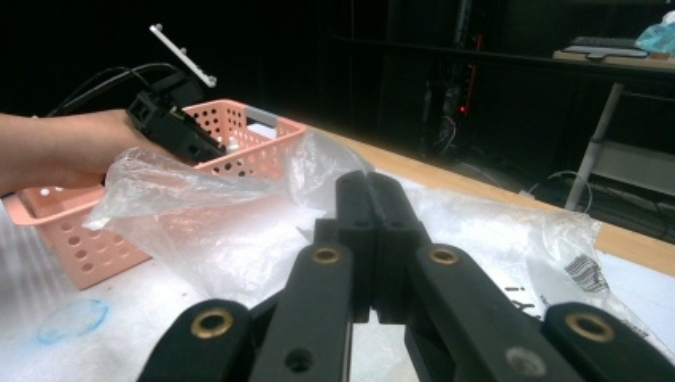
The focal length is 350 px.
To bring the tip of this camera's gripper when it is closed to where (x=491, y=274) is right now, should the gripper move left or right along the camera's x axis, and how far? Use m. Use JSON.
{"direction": "right", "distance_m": 0.128}

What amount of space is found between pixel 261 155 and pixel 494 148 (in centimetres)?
168.2

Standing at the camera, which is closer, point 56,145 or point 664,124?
point 56,145

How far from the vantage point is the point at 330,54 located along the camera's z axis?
145.3 centimetres

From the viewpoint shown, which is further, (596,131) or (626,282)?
(596,131)

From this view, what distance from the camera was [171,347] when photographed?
5.0cm

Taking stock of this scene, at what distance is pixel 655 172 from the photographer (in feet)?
4.115

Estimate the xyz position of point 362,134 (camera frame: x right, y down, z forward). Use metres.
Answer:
(0.120, -0.268, 1.651)

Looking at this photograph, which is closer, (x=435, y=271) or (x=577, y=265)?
(x=435, y=271)

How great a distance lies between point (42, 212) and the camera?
0.416m

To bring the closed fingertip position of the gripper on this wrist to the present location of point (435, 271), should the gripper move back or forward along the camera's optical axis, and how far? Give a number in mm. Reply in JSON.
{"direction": "back", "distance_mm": 46}

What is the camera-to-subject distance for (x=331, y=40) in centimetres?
137.8

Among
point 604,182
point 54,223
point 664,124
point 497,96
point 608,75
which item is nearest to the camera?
point 54,223

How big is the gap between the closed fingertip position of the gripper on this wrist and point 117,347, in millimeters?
254

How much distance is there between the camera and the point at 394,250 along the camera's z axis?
80 millimetres

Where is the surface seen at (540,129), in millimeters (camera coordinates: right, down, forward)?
(926, -278, 1566)

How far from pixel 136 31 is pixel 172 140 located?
882 millimetres

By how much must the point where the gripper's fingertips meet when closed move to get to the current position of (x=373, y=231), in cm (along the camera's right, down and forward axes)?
(0.0, 0.3, -3.1)

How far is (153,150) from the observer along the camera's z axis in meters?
0.344

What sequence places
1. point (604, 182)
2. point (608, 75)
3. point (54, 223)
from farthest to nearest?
point (604, 182)
point (608, 75)
point (54, 223)

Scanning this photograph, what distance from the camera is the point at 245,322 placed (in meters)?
0.056

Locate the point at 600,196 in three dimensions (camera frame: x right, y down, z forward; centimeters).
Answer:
(112.5, 2.5, 146.3)

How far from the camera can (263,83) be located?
1.452m

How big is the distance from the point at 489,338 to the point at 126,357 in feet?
0.940

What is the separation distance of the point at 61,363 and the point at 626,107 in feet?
5.460

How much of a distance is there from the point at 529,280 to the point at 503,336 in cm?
29.2

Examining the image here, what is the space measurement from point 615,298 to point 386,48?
1111 mm
